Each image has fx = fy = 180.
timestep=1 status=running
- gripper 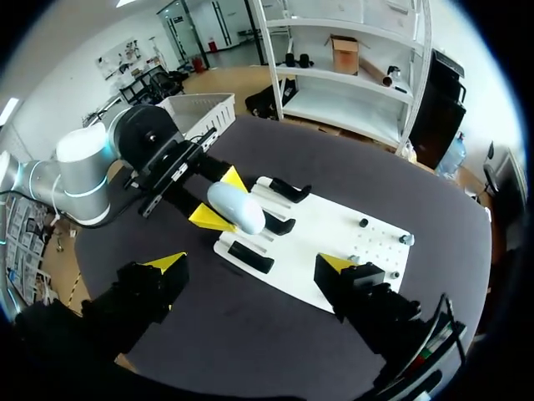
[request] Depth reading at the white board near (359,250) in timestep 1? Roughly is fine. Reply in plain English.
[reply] The camera sees the white board near (359,250) in timestep 1 at a depth of 220 millimeters.
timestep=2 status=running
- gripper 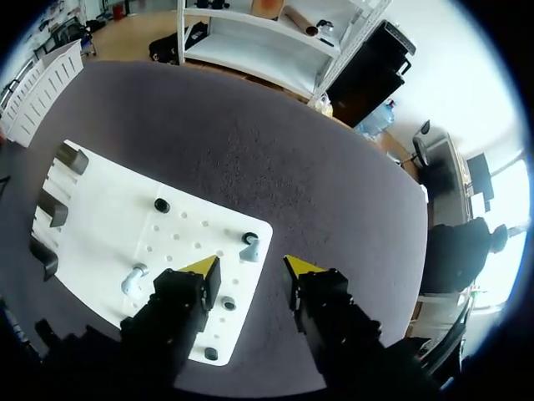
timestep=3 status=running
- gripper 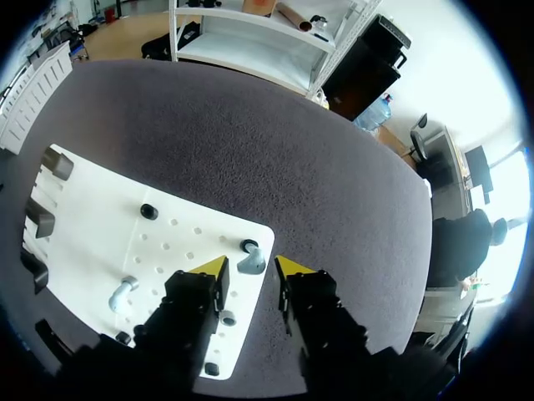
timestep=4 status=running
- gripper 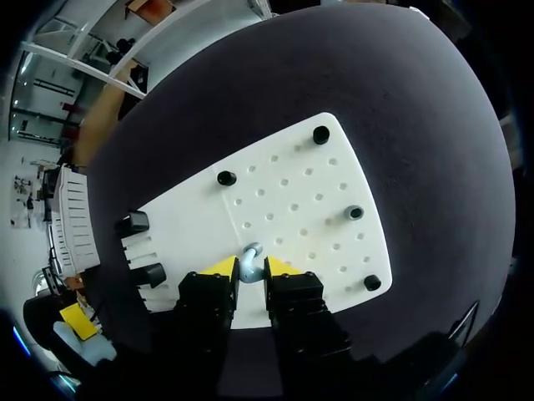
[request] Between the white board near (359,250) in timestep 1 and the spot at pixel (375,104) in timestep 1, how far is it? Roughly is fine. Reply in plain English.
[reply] The straight-line distance between the spot at pixel (375,104) in timestep 1 and the white board near (359,250) in timestep 1 is 1762 millimeters.
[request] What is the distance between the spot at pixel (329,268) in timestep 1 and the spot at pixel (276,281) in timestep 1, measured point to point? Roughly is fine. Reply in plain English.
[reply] The straight-line distance between the spot at pixel (329,268) in timestep 1 and the spot at pixel (276,281) in timestep 1 is 160 millimeters.
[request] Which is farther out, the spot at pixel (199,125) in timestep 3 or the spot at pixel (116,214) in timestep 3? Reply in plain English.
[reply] Out of the spot at pixel (199,125) in timestep 3 and the spot at pixel (116,214) in timestep 3, the one further from the camera is the spot at pixel (199,125) in timestep 3.
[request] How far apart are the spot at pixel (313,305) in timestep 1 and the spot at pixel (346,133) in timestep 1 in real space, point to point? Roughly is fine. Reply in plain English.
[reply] The direct distance between the spot at pixel (313,305) in timestep 1 and the spot at pixel (346,133) in timestep 1 works out to 1512 millimeters.
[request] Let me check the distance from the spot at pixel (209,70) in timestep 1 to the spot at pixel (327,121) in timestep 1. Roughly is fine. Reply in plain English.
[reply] The Euclidean distance from the spot at pixel (209,70) in timestep 1 to the spot at pixel (327,121) in timestep 1 measures 3541 millimeters.
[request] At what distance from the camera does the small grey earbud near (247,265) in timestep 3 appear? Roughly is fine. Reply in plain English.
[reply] The camera is separated from the small grey earbud near (247,265) in timestep 3 by 102 millimeters.
